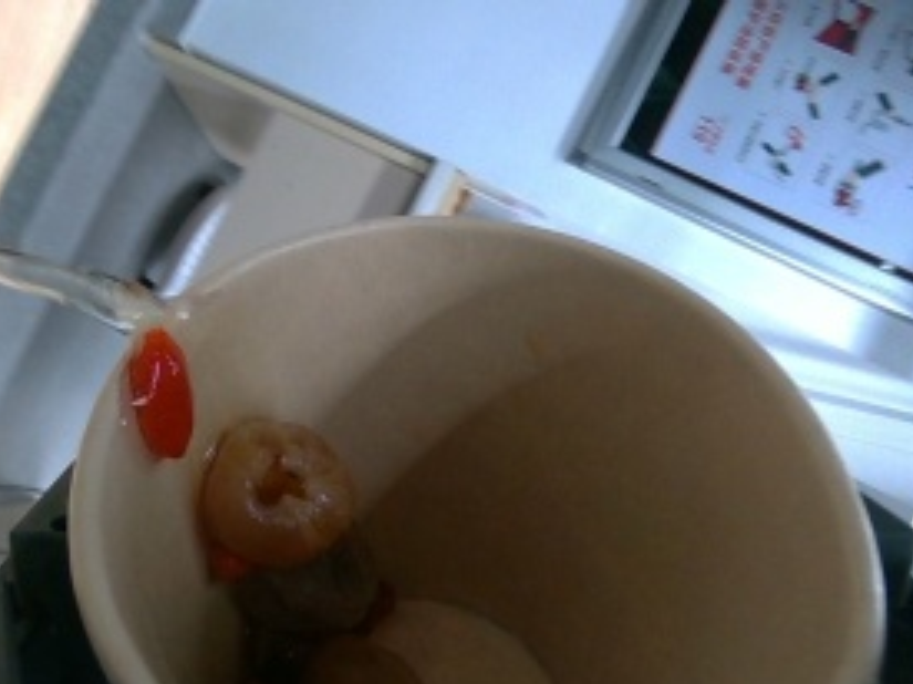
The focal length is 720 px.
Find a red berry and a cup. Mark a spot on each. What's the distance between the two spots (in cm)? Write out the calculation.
Red berry: at (164, 396), depth ≈ 8.1 cm
Cup: at (662, 466), depth ≈ 9.5 cm
Gap in the image plane ≈ 6.2 cm
Depth gap = 9.5 - 8.1 = 1.4 cm
Distance = sqrt(gap in the image plane^2 + depth gap^2) = sqrt(6.2^2 + 1.4^2) = 6.4 cm
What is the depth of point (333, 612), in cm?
11.3
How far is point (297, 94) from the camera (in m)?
1.468
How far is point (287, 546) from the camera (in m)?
0.098
